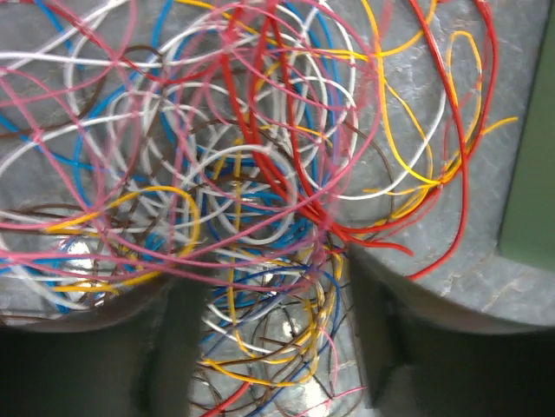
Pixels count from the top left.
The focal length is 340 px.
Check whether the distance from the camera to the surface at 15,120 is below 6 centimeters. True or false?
false
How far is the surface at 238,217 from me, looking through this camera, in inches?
6.5 inches
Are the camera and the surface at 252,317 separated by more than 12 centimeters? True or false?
true
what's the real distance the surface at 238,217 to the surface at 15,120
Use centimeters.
10.7 centimeters
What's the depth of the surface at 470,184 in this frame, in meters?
0.236 meters
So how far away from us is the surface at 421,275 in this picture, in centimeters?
22.8 centimeters
